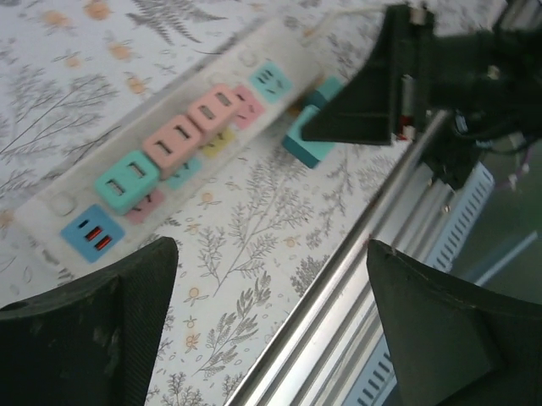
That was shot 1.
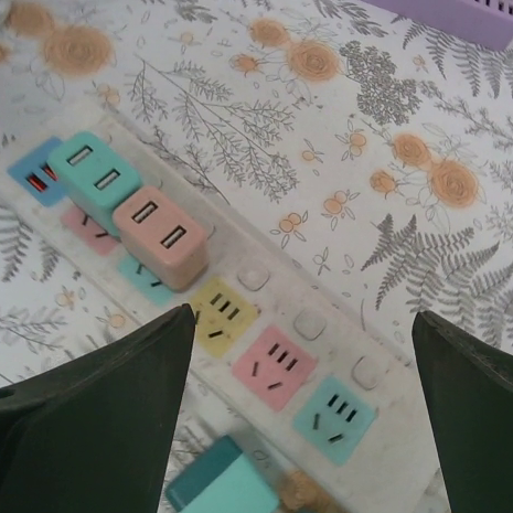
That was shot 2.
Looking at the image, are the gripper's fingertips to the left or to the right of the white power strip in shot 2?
left
